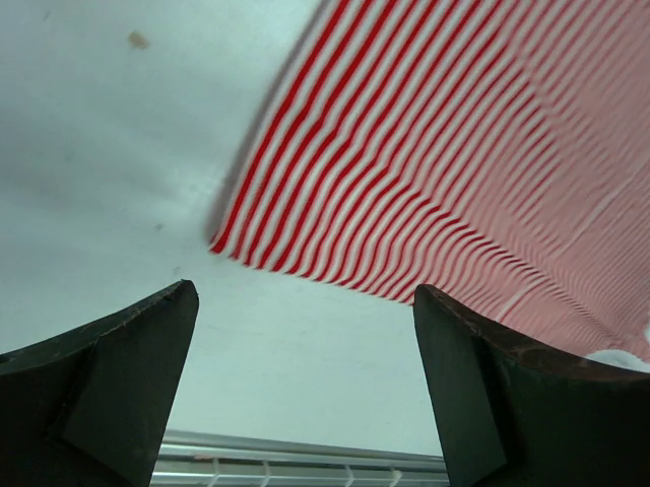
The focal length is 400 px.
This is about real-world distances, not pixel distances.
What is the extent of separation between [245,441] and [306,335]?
110mm

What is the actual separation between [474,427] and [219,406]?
0.716 feet

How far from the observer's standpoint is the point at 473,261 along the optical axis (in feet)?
0.919

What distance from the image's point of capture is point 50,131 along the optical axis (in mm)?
155

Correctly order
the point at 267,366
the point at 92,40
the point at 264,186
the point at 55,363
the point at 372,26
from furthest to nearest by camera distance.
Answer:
1. the point at 267,366
2. the point at 264,186
3. the point at 372,26
4. the point at 92,40
5. the point at 55,363

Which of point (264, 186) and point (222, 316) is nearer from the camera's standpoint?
point (264, 186)

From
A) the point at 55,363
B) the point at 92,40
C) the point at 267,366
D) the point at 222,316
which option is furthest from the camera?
the point at 267,366

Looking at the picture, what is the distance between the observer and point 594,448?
0.056 metres

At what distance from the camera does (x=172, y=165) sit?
0.581ft

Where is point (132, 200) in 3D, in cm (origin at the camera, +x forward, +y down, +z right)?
(17.9, -2.1, -8.3)

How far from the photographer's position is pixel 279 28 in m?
0.163

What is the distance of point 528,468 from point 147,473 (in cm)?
9.7

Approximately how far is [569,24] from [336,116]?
135 millimetres

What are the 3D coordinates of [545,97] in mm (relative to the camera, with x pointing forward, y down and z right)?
(227, -86, 131)

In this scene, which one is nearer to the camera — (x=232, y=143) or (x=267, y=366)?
(x=232, y=143)

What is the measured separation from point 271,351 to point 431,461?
285mm

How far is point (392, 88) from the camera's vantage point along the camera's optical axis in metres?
0.193

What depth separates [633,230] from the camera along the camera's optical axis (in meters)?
0.329

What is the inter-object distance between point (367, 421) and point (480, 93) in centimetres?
27.2

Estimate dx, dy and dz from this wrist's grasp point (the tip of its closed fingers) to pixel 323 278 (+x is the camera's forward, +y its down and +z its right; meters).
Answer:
(0.092, 0.002, 0.009)

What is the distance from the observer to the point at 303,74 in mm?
175

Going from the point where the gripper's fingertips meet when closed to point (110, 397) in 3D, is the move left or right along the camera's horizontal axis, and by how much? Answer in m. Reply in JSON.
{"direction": "left", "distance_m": 0.042}

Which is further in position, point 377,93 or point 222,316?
point 222,316

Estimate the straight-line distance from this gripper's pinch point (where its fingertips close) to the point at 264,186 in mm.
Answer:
70

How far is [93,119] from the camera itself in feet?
0.517

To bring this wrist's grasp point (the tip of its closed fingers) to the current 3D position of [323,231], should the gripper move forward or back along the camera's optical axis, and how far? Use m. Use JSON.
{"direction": "forward", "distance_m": 0.075}

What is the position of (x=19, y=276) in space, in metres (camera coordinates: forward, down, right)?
(0.180, 0.013, -0.136)
